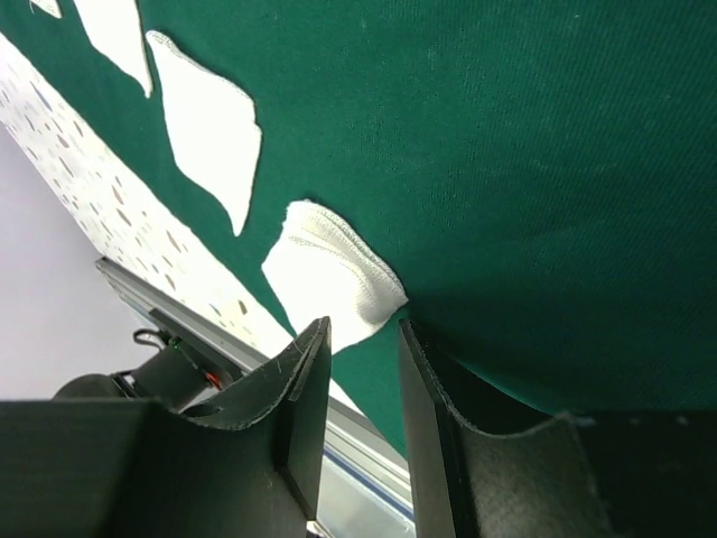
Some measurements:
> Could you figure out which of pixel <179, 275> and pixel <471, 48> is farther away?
pixel <179, 275>
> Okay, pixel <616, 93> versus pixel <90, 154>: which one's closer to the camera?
pixel <616, 93>
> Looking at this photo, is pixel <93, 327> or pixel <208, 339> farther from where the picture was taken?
pixel <93, 327>
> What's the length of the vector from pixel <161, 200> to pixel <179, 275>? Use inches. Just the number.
4.4
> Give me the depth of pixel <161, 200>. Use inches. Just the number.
9.9
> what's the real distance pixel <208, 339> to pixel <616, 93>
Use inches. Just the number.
16.1
